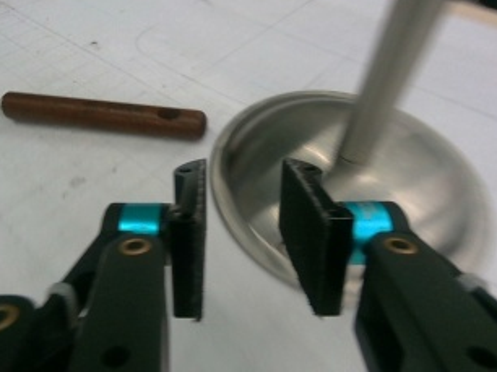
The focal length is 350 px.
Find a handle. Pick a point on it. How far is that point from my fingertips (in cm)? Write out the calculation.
Where the fingertips would meet: pixel (235, 197), depth ≈ 11.2 cm
Handle: pixel (103, 114), depth ≈ 20.9 cm
Ahead = object depth − fingertip depth = 20.9 − 11.2 = 9.7 cm
Right of the fingertips ≈ -7.1 cm
Down from the fingertips ≈ -4.3 cm
Distance = √(ahead² + right² + down²) = √(9.7² + (-7.1)² + (-4.3)²) = 12.8 cm
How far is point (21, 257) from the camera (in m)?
0.165
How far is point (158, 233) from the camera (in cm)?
7.9
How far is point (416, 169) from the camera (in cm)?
19.0
